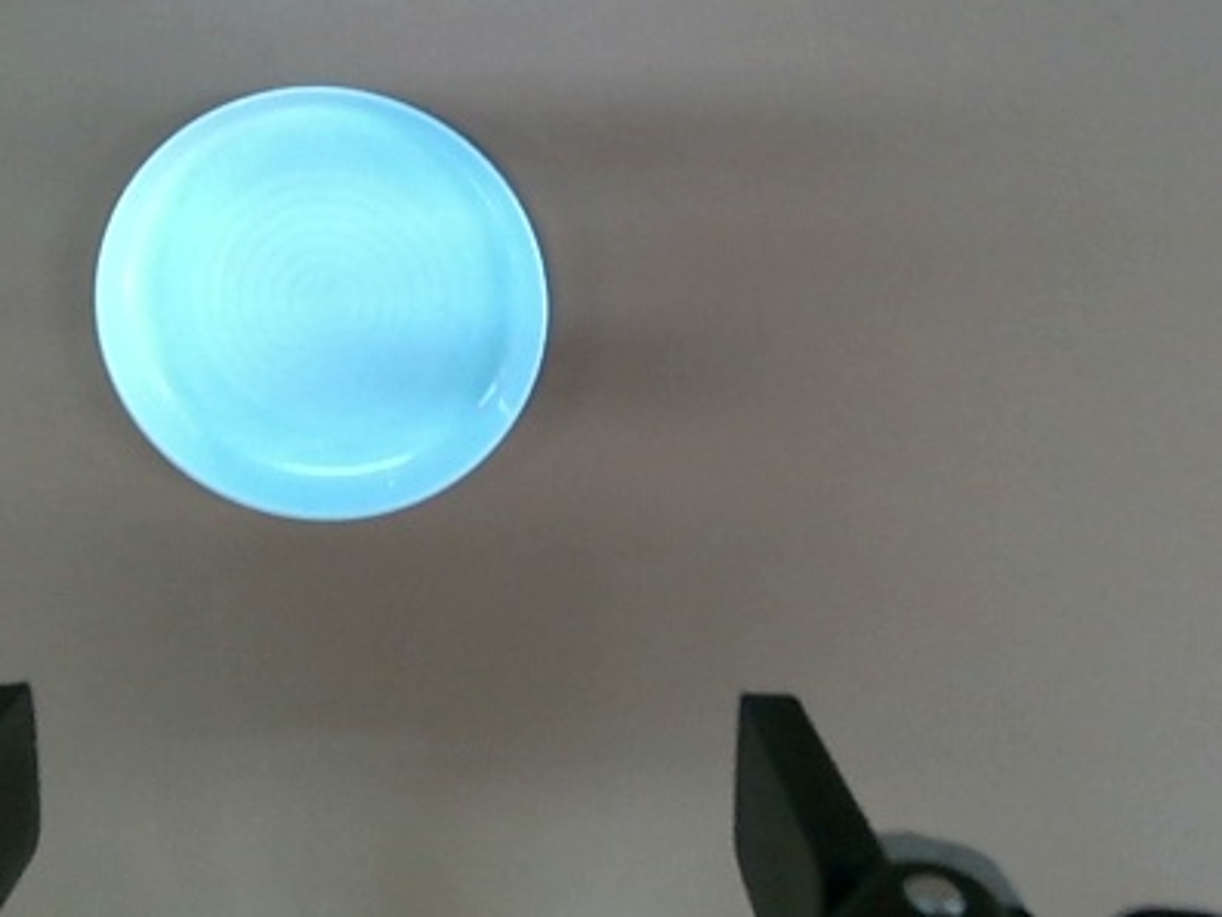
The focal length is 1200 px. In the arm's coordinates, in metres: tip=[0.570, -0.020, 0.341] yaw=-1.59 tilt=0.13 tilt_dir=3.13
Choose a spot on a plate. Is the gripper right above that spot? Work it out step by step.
Plate: at (322, 307)
Spot straight below the gripper: (441, 225)
Offset right in the image ≈ -0.050 m
Offset up in the image ≈ -0.035 m
Image right, in the arm's axes = (cos(yaw), sin(yaw)) = (cos(-1.59), sin(-1.59)) = (-0.019, -1.000)
Image up, in the arm's axes = (-sin(yaw), cos(yaw)) = (1.000, -0.019)
Move = offset right × image right + offset up × image up = -0.050 × (-0.019, -1.000) + (-0.035) × (1.000, -0.019) = (-0.034, 0.051) m
New position = tip + move = (0.570, -0.020) + (-0.034, 0.051) = (0.536, 0.031) m
Distance to move = √((-0.034)² + 0.051²) = 0.061 m
Lined up (within 0.02 m)? 0.061 ≥ 0.02, so no
